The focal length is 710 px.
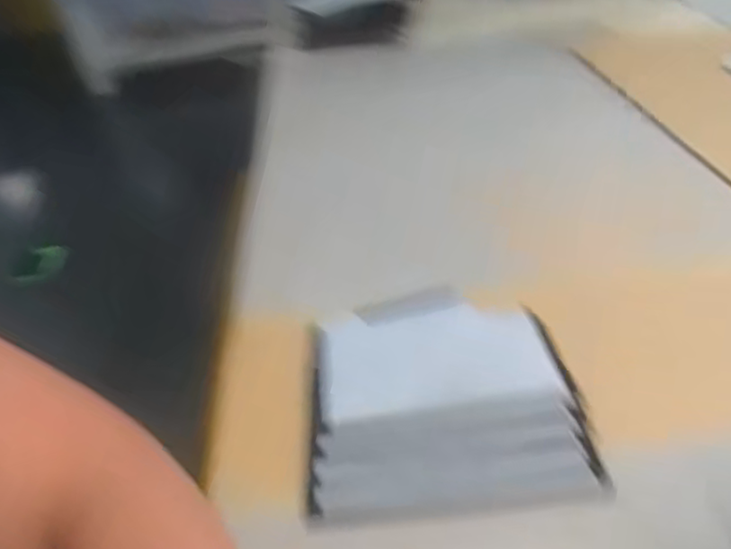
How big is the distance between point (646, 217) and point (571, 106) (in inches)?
9.59

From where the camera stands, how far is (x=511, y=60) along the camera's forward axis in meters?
1.090

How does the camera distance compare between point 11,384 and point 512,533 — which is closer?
point 11,384

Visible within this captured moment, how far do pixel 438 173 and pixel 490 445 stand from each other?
87.8 centimetres

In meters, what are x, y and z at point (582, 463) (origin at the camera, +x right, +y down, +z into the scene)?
(0.125, 0.109, 0.408)

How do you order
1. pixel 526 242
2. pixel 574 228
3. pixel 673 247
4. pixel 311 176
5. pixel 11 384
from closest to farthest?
1. pixel 11 384
2. pixel 673 247
3. pixel 574 228
4. pixel 526 242
5. pixel 311 176

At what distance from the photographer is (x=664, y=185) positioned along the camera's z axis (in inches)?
31.53

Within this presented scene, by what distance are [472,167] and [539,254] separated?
224 mm

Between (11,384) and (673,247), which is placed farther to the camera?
(673,247)

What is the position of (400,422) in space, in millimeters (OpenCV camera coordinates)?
(22, 94, 449)

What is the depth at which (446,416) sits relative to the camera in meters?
0.449

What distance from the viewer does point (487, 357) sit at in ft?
1.611

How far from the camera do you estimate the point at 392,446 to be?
43.3cm

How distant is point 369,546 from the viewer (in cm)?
37.8

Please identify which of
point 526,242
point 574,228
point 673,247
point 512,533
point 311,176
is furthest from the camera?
point 311,176

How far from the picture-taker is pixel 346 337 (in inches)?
20.53

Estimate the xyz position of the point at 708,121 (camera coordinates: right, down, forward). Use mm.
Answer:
(458, -205, 944)

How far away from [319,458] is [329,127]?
0.959 metres

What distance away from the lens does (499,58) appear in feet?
3.600

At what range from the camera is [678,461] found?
1.353ft

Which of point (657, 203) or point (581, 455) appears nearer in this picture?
point (581, 455)

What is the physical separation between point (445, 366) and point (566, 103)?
0.659 m

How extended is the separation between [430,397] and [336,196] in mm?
933
